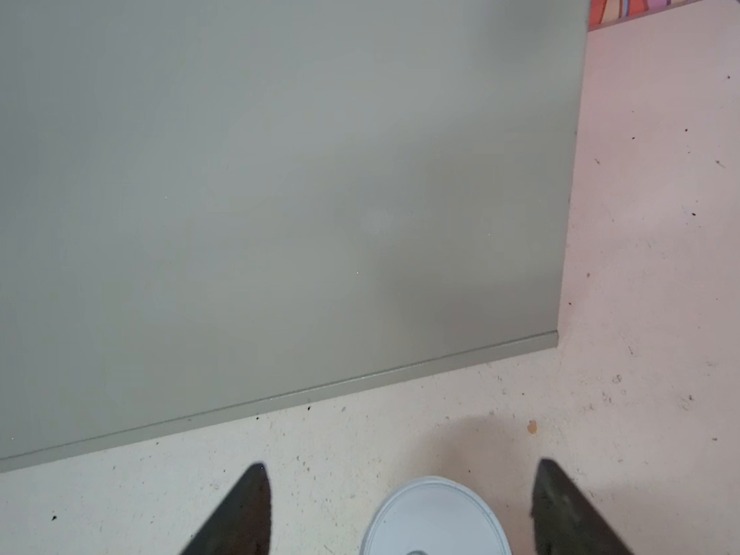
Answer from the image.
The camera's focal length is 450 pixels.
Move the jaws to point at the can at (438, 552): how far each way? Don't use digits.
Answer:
right: two centimetres and down: fourteen centimetres
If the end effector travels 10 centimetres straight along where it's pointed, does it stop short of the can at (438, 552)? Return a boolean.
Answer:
false
